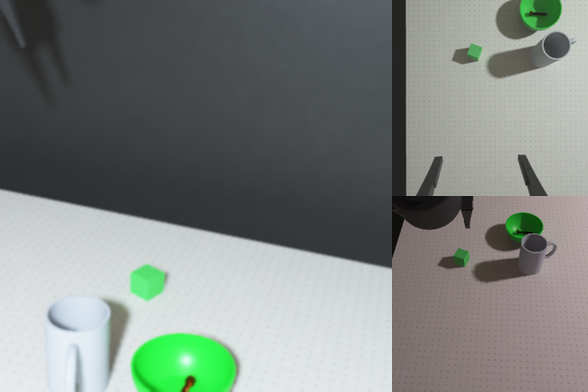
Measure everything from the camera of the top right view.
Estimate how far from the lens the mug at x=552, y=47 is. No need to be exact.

about 0.43 m

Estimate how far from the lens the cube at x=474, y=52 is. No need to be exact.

about 0.40 m

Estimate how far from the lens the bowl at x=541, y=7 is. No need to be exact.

about 0.44 m

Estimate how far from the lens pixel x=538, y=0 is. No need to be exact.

about 0.43 m

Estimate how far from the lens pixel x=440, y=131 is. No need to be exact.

about 0.43 m

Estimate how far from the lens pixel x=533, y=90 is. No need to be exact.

about 0.44 m

